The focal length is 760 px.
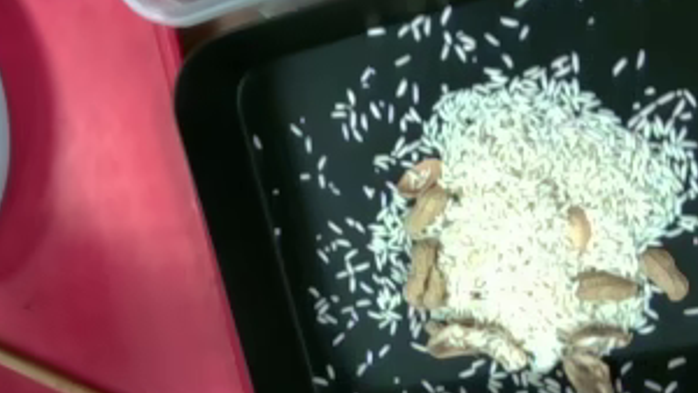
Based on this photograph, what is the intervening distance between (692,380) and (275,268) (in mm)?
171

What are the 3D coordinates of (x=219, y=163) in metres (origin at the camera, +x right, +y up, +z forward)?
(-0.051, 0.013, 0.300)

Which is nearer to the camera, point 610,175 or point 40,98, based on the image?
point 610,175

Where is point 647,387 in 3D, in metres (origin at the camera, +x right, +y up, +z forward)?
(0.117, -0.075, 0.296)

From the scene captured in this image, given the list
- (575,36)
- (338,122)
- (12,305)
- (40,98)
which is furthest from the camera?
(12,305)

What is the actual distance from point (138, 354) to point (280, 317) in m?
0.08

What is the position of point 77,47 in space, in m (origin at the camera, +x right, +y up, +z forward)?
(-0.118, 0.064, 0.329)

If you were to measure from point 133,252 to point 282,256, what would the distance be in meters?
0.07

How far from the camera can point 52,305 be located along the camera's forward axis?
0.35 metres

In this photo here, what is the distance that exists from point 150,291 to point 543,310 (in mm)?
173

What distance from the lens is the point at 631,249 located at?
28.6 centimetres

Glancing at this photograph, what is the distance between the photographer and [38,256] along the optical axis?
13.82 inches

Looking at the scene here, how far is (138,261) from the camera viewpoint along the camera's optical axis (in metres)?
0.34

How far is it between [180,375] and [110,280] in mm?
55

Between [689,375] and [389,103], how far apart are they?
157mm

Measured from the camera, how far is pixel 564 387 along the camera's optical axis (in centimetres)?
30.3

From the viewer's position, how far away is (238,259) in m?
0.30

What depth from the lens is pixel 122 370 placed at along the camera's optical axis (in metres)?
0.35

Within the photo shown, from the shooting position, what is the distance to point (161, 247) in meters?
0.34

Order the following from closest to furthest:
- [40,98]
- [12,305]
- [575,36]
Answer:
1. [575,36]
2. [40,98]
3. [12,305]

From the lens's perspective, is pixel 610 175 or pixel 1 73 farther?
pixel 1 73

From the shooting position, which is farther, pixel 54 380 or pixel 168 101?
pixel 54 380

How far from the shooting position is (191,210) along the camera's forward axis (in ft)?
1.08
